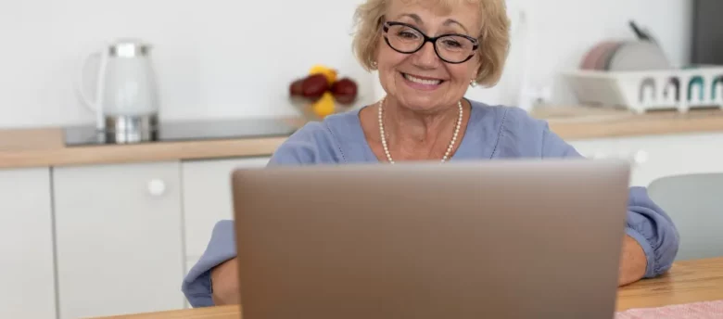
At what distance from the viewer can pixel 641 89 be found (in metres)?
2.72

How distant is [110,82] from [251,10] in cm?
52

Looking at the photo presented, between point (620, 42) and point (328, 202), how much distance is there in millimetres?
2243

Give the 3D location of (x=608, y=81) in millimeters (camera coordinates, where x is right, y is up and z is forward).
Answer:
(713, 226, 2721)

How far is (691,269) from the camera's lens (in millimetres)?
1362

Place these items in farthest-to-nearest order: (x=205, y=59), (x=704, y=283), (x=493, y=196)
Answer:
(x=205, y=59)
(x=704, y=283)
(x=493, y=196)

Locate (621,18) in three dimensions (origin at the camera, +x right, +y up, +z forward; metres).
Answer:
(0.83, 0.45, 3.00)

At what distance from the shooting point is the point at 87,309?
85.4 inches

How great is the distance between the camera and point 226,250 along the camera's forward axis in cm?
128

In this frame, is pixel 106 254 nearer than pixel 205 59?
Yes

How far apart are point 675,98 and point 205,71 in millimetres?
1352

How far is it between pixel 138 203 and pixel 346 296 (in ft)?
4.89

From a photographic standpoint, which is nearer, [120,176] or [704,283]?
[704,283]

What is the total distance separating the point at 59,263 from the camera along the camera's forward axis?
2.13 metres

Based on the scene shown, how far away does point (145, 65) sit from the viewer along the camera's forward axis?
236 centimetres

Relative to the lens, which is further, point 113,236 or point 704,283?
point 113,236

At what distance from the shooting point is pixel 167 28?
8.60 feet

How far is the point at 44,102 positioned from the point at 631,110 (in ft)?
5.37

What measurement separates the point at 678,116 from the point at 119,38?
61.1 inches

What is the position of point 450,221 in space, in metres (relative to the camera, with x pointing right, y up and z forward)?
(0.07, -0.05, 0.73)

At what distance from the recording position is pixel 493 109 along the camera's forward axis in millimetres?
1632

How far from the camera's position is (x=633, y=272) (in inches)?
50.7

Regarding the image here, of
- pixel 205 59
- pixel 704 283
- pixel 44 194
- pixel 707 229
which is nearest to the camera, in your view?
pixel 704 283
